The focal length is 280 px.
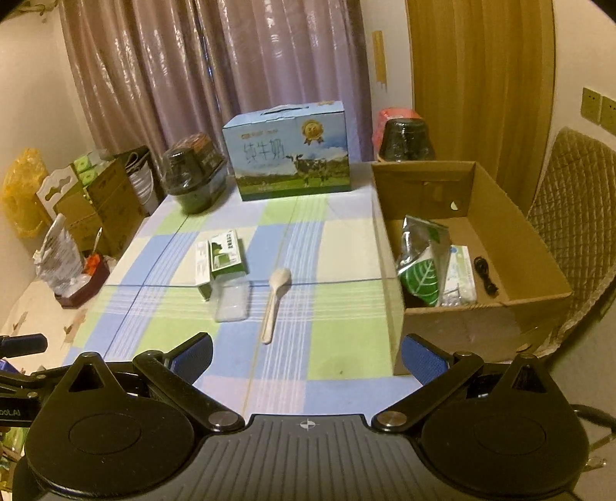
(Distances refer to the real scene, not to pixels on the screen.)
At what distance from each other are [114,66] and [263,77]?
1.004 metres

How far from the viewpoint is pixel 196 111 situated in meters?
1.397

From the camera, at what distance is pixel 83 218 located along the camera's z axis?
40.76 inches

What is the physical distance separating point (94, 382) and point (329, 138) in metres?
0.620

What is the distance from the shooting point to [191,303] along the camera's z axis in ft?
1.596

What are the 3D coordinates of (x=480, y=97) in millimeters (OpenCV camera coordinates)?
(495, -482, 605)

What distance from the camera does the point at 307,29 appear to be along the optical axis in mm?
1113

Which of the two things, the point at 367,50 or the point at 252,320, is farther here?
the point at 367,50

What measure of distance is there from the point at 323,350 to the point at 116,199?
1.360 m

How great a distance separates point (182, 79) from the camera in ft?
4.192

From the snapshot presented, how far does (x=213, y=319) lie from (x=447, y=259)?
39.2cm

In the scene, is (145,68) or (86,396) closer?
(86,396)

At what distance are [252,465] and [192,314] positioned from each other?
465 mm

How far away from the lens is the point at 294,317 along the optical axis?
1.427ft

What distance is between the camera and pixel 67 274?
955 millimetres

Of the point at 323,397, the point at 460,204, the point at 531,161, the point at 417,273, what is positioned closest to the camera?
the point at 323,397

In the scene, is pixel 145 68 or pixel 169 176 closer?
pixel 169 176

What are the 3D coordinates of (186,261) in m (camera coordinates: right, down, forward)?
(-0.255, -0.013, 0.577)

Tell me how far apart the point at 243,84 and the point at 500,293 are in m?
1.534

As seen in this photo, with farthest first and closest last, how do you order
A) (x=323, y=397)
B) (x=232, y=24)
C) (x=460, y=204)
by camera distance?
(x=232, y=24) → (x=460, y=204) → (x=323, y=397)

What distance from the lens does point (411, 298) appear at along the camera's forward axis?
1.190ft

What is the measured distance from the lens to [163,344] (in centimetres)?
42.5

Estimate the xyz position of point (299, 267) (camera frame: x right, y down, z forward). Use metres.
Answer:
(-0.012, 0.000, 0.513)
